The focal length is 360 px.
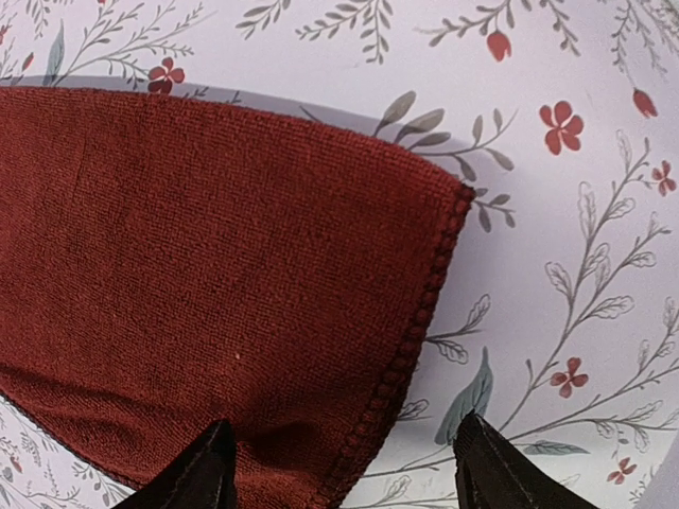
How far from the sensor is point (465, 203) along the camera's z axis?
8.1 centimetres

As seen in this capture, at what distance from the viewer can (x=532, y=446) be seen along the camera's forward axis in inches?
3.94

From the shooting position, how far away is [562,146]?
3.60 inches

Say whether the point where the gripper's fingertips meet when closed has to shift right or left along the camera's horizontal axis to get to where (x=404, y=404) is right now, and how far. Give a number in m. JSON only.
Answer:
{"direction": "right", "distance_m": 0.018}

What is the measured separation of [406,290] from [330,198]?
30mm

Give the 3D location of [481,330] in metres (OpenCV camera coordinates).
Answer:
(0.041, 0.023, 0.099)

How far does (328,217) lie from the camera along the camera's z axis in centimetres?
9.3

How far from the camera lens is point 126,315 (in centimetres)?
10.5

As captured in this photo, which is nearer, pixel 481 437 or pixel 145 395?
pixel 481 437

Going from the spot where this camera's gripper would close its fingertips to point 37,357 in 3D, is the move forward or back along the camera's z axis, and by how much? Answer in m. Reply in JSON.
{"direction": "forward", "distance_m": 0.019}

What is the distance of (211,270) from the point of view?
0.100m

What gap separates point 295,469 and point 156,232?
0.279 feet

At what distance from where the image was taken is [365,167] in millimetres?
88

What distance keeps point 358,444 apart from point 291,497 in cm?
3.5

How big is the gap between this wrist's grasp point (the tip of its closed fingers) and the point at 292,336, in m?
0.033

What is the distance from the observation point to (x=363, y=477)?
0.107 meters

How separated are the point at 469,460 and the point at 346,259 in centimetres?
6.4

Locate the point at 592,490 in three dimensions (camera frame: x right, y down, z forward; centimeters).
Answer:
(10.1, 9.6, 9.9)

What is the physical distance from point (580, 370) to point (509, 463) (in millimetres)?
54

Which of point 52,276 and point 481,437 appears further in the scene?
point 52,276

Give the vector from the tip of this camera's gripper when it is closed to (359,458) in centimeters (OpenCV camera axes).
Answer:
(0.4, 0.9, 0.2)

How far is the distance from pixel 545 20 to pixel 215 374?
0.154m

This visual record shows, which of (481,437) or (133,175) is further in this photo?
(133,175)

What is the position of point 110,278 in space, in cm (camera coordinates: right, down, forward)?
(-7.7, 0.9, 10.4)

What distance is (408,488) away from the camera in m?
0.106
